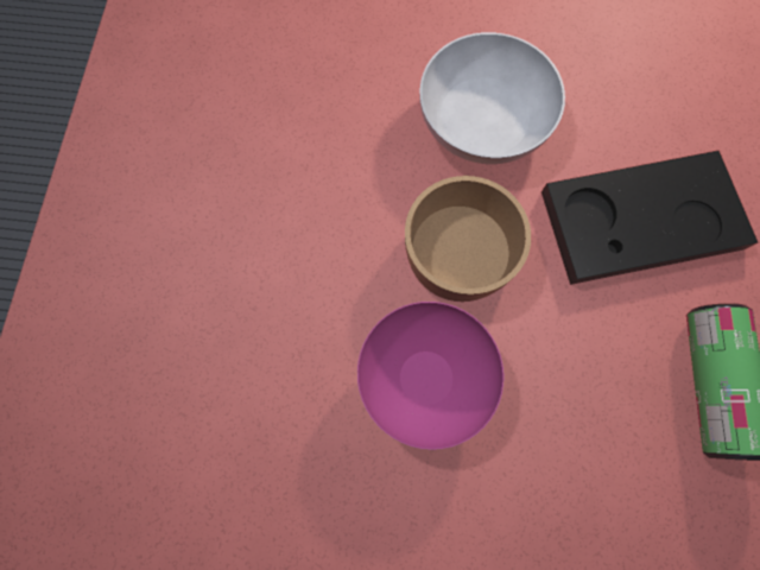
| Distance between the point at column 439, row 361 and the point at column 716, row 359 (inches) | 9.5 |
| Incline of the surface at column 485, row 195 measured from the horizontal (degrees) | 86 |
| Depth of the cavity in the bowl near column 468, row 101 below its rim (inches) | 1.6 |
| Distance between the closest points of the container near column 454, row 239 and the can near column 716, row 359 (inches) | 6.4 |
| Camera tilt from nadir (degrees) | 16 |
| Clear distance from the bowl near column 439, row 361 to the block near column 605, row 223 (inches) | 4.4 |
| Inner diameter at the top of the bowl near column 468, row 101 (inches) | 5.6 |
